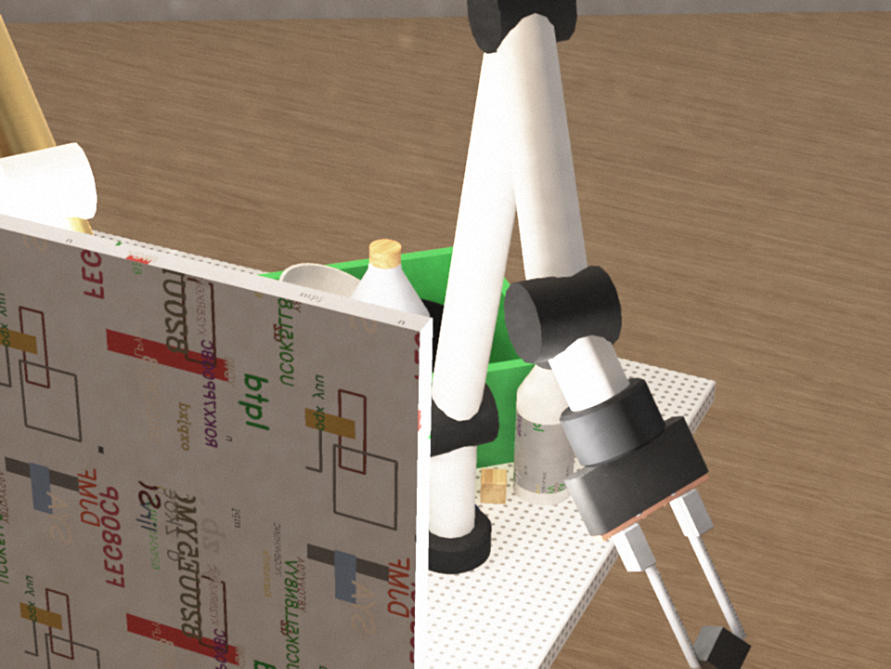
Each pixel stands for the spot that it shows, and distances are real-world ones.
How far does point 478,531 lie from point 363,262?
0.41 metres

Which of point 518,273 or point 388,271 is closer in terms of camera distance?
point 388,271

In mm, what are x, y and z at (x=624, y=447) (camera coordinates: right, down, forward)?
(134, 85, 1648)

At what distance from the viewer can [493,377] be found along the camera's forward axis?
226.4 centimetres

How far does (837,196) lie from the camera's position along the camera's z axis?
15.211ft

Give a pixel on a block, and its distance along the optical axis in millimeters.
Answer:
(720,649), 1687 millimeters

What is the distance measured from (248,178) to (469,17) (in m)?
2.89

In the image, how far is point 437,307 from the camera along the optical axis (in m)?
2.44

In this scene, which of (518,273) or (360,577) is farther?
(518,273)

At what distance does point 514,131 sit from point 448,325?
12.88 inches

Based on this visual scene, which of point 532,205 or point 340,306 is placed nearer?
point 340,306

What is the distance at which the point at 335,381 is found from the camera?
1.57 meters

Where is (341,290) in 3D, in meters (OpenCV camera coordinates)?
(-0.113, -0.048, 2.366)

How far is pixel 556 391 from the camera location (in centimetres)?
220.2

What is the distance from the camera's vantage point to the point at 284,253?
4.38m

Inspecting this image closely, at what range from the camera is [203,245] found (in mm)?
4400

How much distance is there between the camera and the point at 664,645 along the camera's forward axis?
3362mm

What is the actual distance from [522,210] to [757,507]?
2.07 meters
